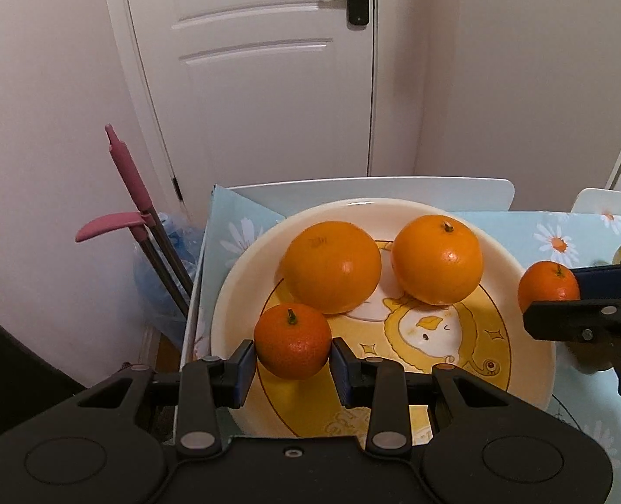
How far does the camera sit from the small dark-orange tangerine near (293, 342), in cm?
13.8
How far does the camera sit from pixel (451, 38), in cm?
75.4
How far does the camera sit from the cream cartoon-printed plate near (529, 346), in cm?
16.1
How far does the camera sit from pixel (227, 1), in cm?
76.4
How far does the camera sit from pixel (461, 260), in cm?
18.1
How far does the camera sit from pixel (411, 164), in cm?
127.1
